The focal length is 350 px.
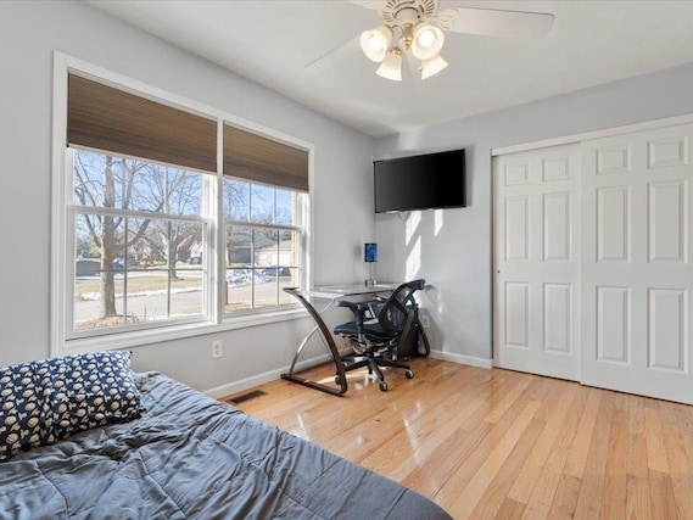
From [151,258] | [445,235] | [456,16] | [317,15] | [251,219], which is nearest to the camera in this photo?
[456,16]

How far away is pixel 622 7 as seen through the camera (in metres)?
1.92

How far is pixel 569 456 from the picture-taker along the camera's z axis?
186 cm

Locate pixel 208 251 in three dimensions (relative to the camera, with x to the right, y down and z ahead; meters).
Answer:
(-1.04, -0.06, 2.74)

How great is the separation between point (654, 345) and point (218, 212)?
3496 millimetres

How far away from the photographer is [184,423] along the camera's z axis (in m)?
1.48

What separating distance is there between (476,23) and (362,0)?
0.49 metres

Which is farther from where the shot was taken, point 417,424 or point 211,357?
point 211,357

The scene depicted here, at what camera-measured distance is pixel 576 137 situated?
291cm

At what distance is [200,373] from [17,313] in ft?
3.63

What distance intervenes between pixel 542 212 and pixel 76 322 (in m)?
3.61

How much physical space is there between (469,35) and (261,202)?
79.2 inches

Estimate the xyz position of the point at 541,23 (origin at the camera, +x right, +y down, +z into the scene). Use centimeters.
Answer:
(78, -94, 137)

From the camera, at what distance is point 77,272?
7.05 feet

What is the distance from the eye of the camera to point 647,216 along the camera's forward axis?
8.61 feet

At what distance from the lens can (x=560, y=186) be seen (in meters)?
3.05

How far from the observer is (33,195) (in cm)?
192

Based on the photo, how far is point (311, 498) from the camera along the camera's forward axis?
38.8 inches

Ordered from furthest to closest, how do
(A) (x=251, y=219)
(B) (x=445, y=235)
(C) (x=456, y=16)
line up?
(B) (x=445, y=235), (A) (x=251, y=219), (C) (x=456, y=16)

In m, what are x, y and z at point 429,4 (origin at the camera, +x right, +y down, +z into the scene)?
(0.34, -1.04, 1.42)

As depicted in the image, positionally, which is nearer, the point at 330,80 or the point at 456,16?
the point at 456,16

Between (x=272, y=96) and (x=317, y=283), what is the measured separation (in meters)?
1.74

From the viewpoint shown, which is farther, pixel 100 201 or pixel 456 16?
pixel 100 201
